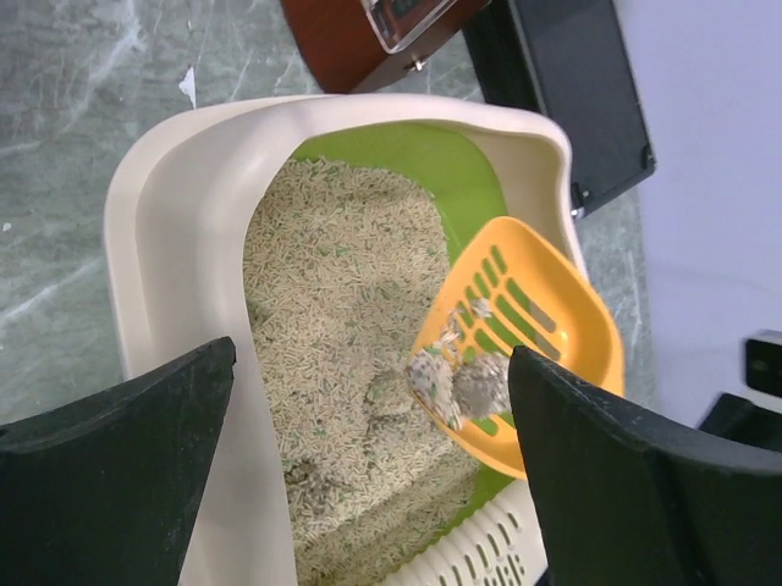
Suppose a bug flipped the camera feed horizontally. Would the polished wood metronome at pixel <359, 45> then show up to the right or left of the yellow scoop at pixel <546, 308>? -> Right.
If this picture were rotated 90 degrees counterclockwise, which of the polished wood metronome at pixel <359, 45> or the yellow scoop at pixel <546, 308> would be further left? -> The polished wood metronome.
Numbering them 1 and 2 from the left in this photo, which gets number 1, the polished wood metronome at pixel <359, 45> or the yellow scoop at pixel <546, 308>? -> The polished wood metronome.
